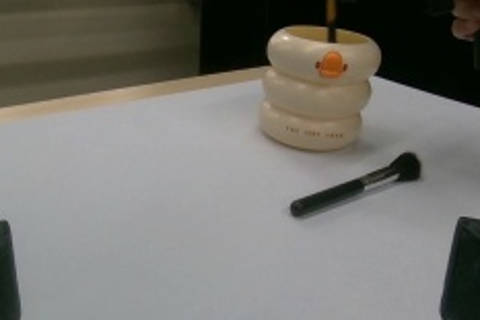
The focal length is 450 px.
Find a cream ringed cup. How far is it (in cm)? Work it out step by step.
Location: (320, 87)
Endpoints: (262, 81), (370, 95)
Apparent size = √((370 − 262)² + (95 − 81)²) = 109 px
True size ≈ 9.9 cm
Depth = focal length × true size ÷ apparent size = 450 × 9.9 ÷ 109 = 40.9 cm
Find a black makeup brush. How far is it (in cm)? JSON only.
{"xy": [355, 182], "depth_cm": 35.4}
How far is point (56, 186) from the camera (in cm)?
34.2
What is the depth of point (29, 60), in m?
1.511
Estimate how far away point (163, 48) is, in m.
1.818
